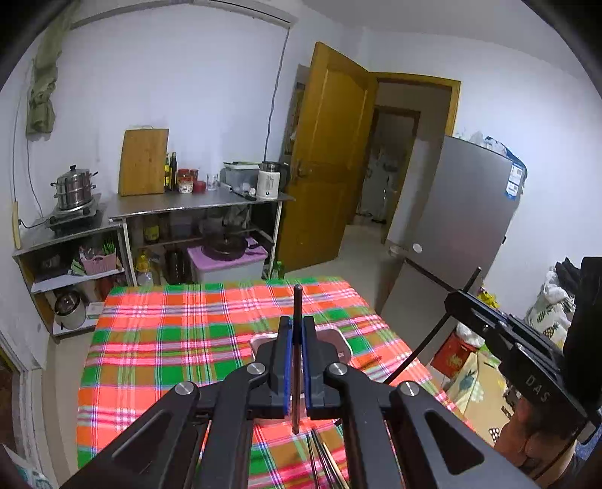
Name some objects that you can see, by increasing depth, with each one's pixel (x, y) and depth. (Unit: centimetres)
gray refrigerator: [473, 196]; 88.4 cm
wooden cutting board: [142, 169]; 114.6 cm
red box: [451, 357]; 119.2 cm
glass jar: [186, 184]; 133.7 cm
glass jar: [183, 174]; 135.9 cm
black frying pan: [226, 247]; 150.2 cm
wooden door: [333, 128]; 158.7 cm

